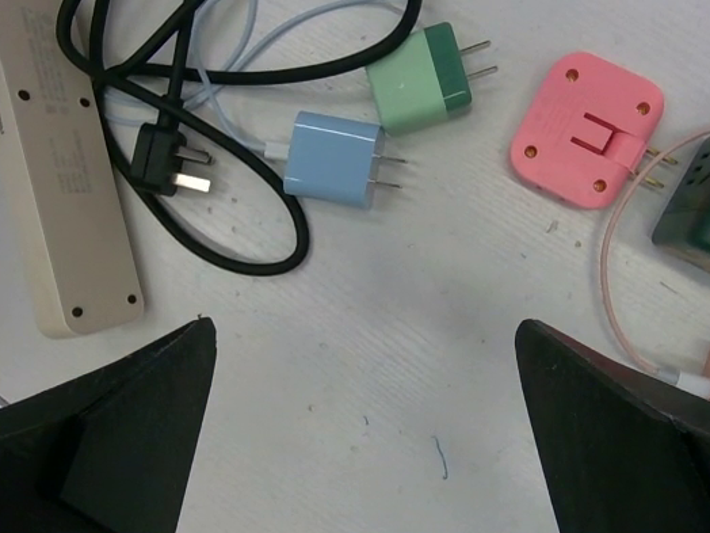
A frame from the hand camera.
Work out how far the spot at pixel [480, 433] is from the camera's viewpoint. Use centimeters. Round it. 28
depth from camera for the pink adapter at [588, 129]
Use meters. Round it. 0.25
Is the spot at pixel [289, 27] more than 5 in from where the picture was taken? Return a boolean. true
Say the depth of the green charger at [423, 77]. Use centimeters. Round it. 25
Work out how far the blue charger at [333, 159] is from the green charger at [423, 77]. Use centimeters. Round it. 6
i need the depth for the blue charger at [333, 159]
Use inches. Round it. 10
